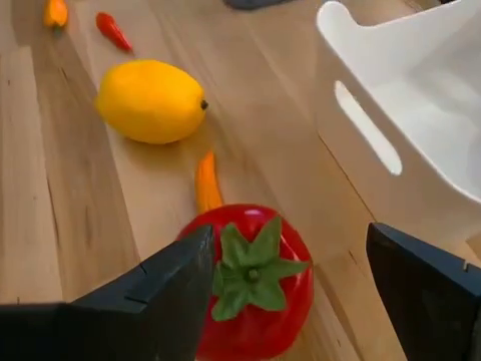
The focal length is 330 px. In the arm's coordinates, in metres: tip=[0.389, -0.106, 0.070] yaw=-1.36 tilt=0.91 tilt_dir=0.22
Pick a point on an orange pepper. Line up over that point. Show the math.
Orange pepper: at (54, 21)
Going straight down, the gripper lands at: (294, 255)
Offset right in the image ≈ -0.199 m
Offset up in the image ≈ 0.225 m
Image right, in the arm's axes = (cos(yaw), sin(yaw)) = (cos(-1.36), sin(-1.36)) = (0.209, -0.978)
Image up, in the arm's axes = (-sin(yaw), cos(yaw)) = (0.978, 0.209)
Move = offset right · image right + offset up · image up = -0.199 · (0.209, -0.978) + 0.225 · (0.978, 0.209) = (0.178, 0.242) m
Target = tip + move = (0.389, -0.106) + (0.178, 0.242) = (0.567, 0.136) m
Distance to move = √(0.178² + 0.242²) = 0.300 m
Lined up before moving (within 0.02 m)? 0.300 ≥ 0.02, so no
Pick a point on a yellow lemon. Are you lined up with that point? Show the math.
Yellow lemon: at (150, 100)
Going straight down, the gripper lands at: (294, 255)
Offset right in the image ≈ -0.082 m
Offset up in the image ≈ 0.101 m
Image right, in the arm's axes = (cos(yaw), sin(yaw)) = (cos(-1.36), sin(-1.36)) = (0.209, -0.978)
Image up, in the arm's axes = (-sin(yaw), cos(yaw)) = (0.978, 0.209)
Move = offset right · image right + offset up · image up = -0.082 · (0.209, -0.978) + 0.101 · (0.978, 0.209) = (0.082, 0.101) m
Target = tip + move = (0.389, -0.106) + (0.082, 0.101) = (0.471, -0.005) m
Distance to move = √(0.082² + 0.101²) = 0.130 m
Lined up (within 0.02 m)? 0.130 ≥ 0.02, so no
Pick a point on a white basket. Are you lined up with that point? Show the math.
White basket: at (424, 74)
Going straight down, the gripper lands at: (294, 255)
Offset right in the image ≈ 0.110 m
Offset up in the image ≈ 0.162 m
Image right, in the arm's axes = (cos(yaw), sin(yaw)) = (cos(-1.36), sin(-1.36)) = (0.209, -0.978)
Image up, in the arm's axes = (-sin(yaw), cos(yaw)) = (0.978, 0.209)
Move = offset right · image right + offset up · image up = 0.110 · (0.209, -0.978) + 0.162 · (0.978, 0.209) = (0.181, -0.074) m
Target = tip + move = (0.389, -0.106) + (0.181, -0.074) = (0.570, -0.180) m
Distance to move = √(0.181² + (-0.074)²) = 0.196 m
Lined up (within 0.02 m)? 0.196 ≥ 0.02, so no
